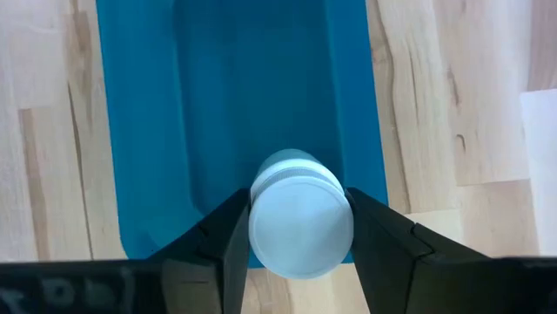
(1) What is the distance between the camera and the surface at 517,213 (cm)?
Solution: 18.0
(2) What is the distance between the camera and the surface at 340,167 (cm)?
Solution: 18.9
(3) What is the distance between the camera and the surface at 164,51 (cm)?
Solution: 19.8
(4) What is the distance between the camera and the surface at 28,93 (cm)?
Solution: 21.4
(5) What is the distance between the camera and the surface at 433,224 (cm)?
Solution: 18.5
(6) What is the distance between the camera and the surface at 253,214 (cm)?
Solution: 8.8
